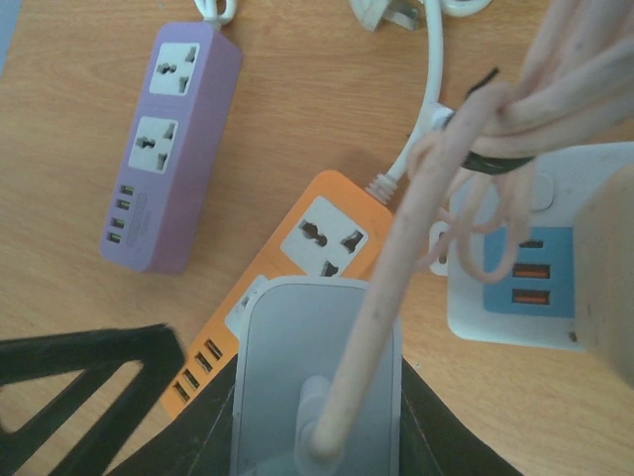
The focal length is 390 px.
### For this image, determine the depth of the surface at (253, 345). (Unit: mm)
73 mm

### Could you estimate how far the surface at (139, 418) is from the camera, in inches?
5 in

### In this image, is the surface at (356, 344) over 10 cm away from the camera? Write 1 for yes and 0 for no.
0

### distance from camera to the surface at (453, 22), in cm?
20 cm

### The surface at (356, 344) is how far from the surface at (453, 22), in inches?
8 in

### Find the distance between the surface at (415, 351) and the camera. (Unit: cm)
19 cm

